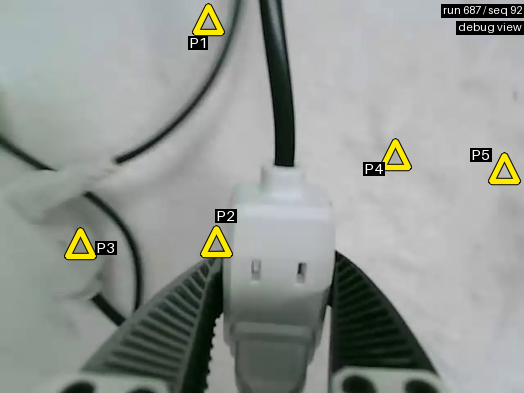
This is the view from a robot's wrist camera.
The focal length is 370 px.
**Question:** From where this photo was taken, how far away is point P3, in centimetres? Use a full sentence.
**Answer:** Relative to the camera, point P3 sits at a depth of 16.0 centimetres.

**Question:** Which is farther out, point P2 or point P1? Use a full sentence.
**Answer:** In terms of distance to the camera, between point P2 and point P1 the larger belongs to point P2.

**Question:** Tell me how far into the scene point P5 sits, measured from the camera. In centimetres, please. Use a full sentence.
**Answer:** In camera coordinates, point P5 has a depth of 14.0 centimetres.

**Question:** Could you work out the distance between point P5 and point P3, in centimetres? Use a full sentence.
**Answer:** Point P3 lies at a distance from point P5 of about 17.3 centimetres.

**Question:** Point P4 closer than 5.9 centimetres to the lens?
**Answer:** no

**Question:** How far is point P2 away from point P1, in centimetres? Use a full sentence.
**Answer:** The vector from point P2 to point P1 has a length of 8.8 centimetres.

